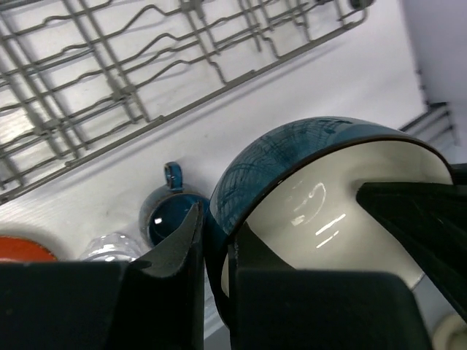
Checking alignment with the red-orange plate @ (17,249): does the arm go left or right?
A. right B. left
B
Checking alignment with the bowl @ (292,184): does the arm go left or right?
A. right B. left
A
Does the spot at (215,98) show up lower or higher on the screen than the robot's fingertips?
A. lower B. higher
B
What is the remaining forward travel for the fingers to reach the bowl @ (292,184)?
18 millimeters
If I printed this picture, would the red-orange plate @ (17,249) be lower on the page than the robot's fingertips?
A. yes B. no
A
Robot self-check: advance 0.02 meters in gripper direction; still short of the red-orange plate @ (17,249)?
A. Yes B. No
A
